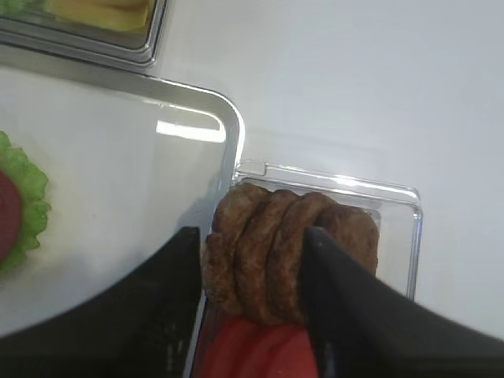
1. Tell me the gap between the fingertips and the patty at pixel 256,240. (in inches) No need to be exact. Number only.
4
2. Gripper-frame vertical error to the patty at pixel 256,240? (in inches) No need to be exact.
down by 2
